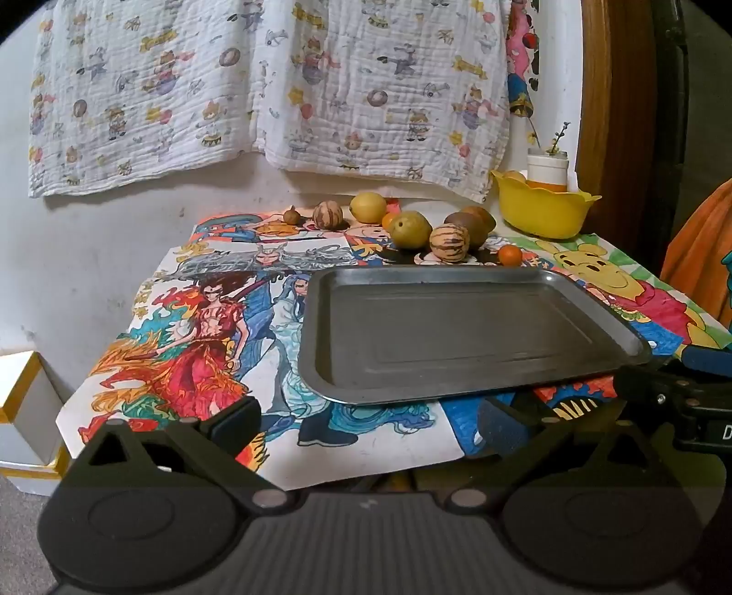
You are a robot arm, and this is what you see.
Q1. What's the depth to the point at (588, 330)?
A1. 29 cm

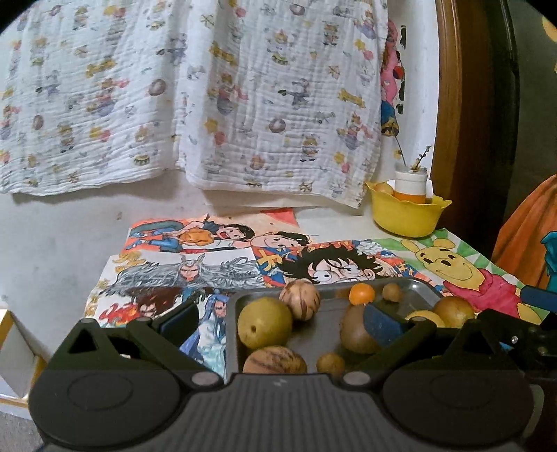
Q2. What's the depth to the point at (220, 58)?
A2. 39 cm

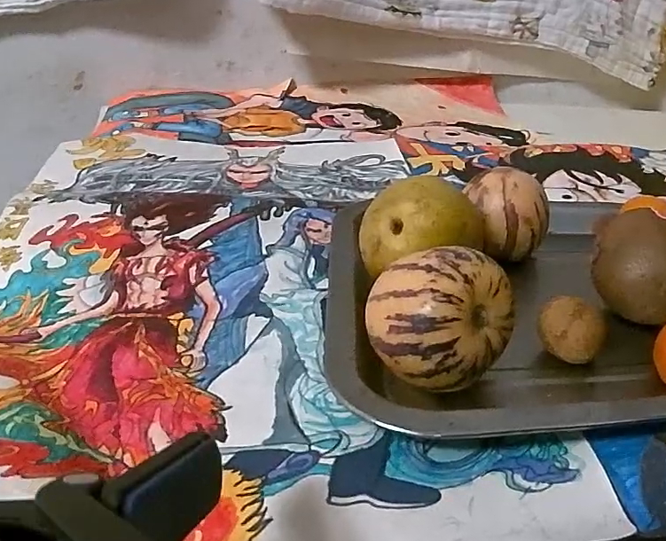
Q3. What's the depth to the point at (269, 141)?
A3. 50 cm

